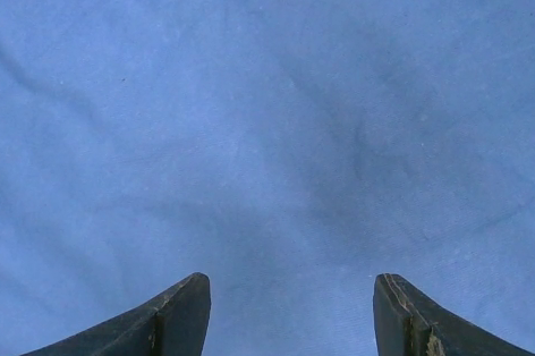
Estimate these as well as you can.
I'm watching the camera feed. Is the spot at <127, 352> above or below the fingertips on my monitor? below
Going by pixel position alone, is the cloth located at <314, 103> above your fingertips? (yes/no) yes
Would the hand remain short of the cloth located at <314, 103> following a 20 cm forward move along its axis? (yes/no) no
